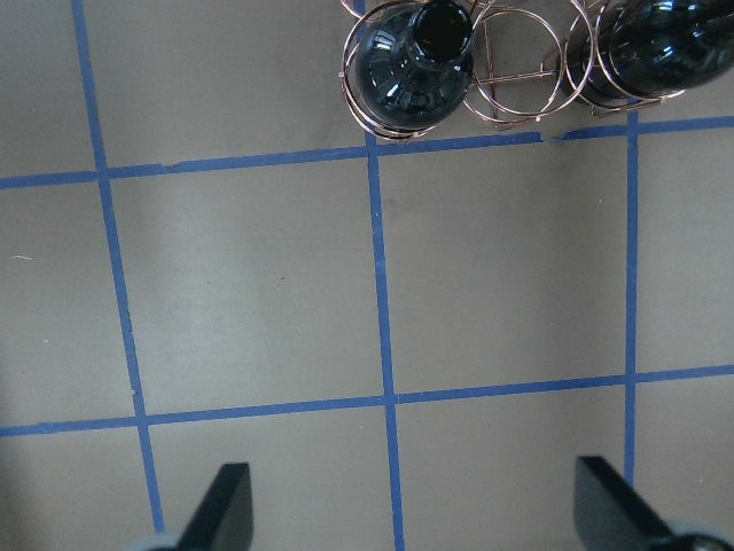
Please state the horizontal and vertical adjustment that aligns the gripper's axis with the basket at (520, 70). right 12.0 centimeters; up 21.0 centimeters
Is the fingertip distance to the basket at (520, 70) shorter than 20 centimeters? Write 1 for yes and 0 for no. 0
